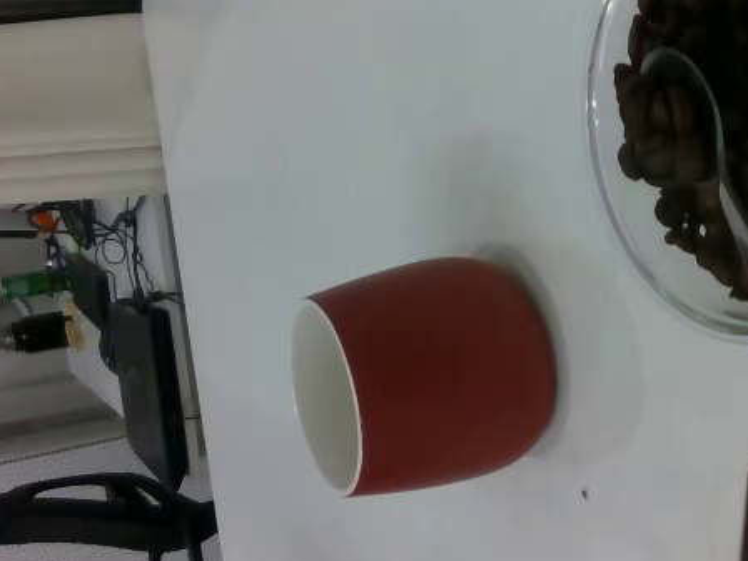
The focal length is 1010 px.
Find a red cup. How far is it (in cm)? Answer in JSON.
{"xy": [423, 363], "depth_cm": 37.9}
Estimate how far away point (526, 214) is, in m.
0.413
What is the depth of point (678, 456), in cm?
35.1
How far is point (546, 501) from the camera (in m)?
0.437
